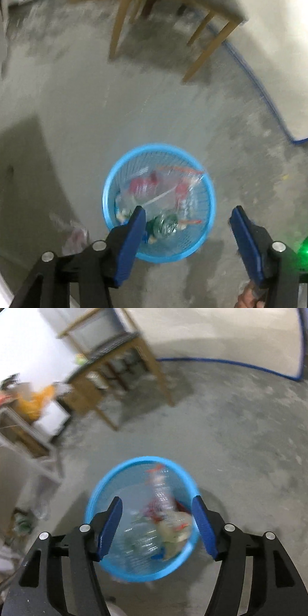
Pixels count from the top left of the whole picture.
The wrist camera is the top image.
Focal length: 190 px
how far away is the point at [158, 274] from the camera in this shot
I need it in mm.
497
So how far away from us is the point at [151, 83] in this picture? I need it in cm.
70.2
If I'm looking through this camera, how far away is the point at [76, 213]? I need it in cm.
48.6
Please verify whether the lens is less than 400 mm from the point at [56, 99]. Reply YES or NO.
NO
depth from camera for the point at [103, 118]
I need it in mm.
600
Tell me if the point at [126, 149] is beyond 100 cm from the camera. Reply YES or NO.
NO
